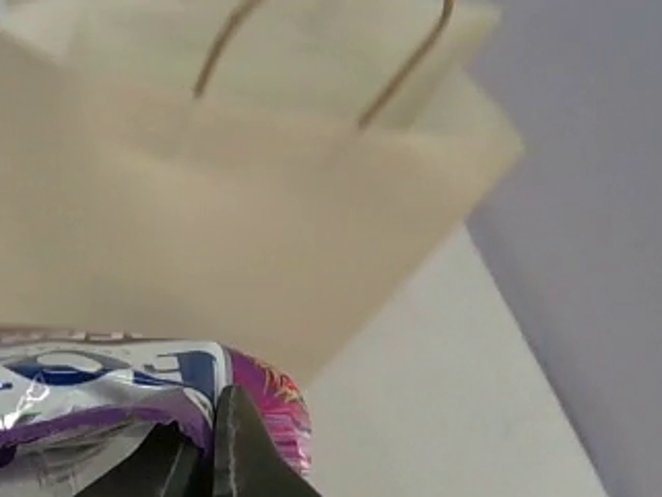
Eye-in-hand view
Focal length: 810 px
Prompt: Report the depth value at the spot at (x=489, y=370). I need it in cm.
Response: Somewhere near 72.7 centimetres.

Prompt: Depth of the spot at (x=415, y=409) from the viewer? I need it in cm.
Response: Estimated at 67.6 centimetres.

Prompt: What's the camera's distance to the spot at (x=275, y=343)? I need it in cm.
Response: Its depth is about 60.1 centimetres.

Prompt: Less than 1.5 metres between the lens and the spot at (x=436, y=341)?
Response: yep

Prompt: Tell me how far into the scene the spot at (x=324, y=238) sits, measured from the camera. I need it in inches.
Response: Around 20.6 inches.

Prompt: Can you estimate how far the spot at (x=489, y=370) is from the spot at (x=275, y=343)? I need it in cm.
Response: About 22.4 centimetres apart.

